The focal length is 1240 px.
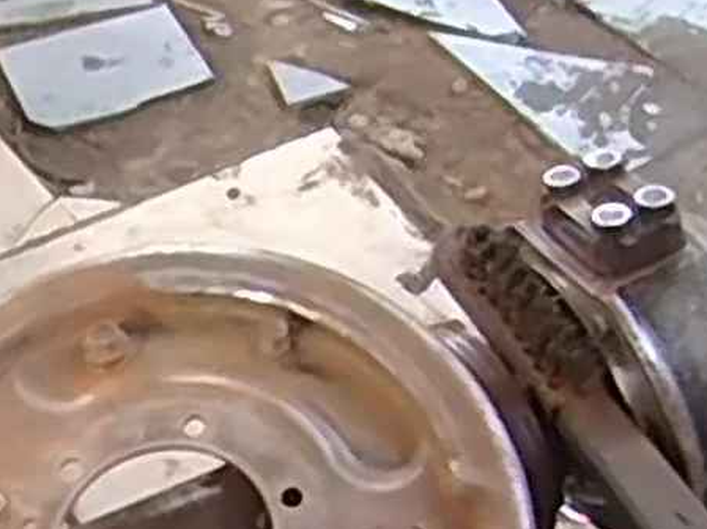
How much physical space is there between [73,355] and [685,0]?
0.970m

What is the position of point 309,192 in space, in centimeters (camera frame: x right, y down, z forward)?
(-4.1, -6.6, 113.7)

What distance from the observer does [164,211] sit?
1.126 meters

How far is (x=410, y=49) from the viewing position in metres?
1.283

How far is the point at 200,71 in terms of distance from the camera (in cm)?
123.1

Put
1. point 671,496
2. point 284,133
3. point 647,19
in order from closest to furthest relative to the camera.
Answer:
point 671,496
point 284,133
point 647,19

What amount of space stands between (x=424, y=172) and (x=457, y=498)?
0.688m

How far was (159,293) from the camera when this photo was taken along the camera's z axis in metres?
0.601

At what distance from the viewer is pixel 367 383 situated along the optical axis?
0.574 meters

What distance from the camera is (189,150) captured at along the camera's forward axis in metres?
1.185

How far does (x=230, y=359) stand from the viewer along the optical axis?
589 mm

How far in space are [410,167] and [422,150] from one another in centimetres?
2.3

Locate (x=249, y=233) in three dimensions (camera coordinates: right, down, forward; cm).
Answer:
(-9.4, -2.8, 111.6)

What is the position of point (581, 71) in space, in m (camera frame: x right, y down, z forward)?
(0.236, -0.200, 1.274)

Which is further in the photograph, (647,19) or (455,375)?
(647,19)

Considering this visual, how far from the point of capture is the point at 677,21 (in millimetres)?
1334

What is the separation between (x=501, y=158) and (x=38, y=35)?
48.7 centimetres

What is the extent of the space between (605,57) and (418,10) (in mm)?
204

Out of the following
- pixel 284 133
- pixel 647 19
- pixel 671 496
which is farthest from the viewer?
pixel 647 19

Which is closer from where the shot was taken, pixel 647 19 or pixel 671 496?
pixel 671 496

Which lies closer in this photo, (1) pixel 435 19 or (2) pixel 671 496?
(2) pixel 671 496

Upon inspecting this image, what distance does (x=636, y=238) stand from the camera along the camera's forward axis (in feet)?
1.928

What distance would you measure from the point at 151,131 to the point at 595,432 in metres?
0.717
